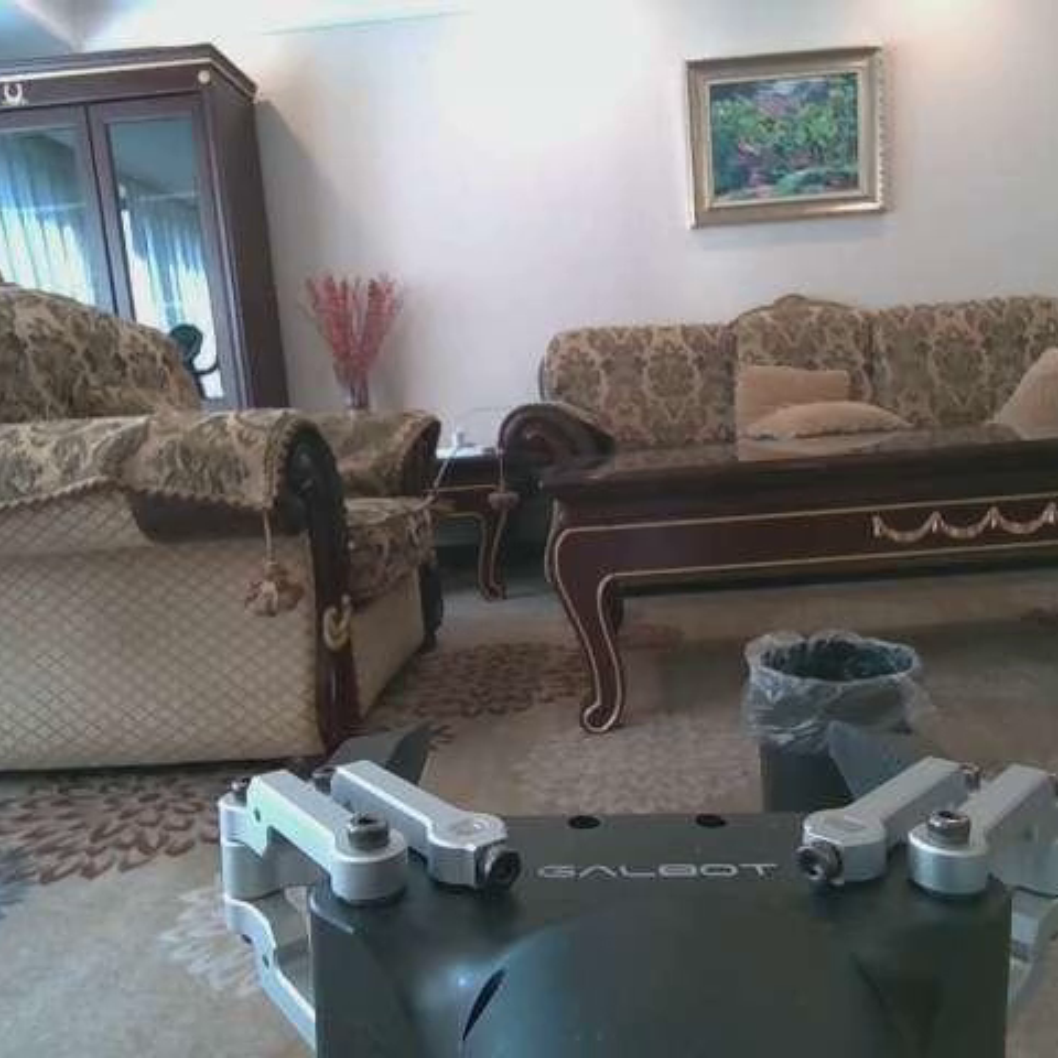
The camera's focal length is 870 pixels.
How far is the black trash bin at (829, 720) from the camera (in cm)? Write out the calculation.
Actual size ≈ 21.1 cm
Edges: (748, 723), (913, 717)
Size in the image = sqrt((913 - 748)^2 + (723 - 717)^2) = 165 px
Distance = focal length * actual size / size in the image = 870 * 21.1 / 165 = 111.3 cm
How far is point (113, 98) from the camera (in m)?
3.25
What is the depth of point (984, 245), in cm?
362.4
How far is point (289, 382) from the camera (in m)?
3.80
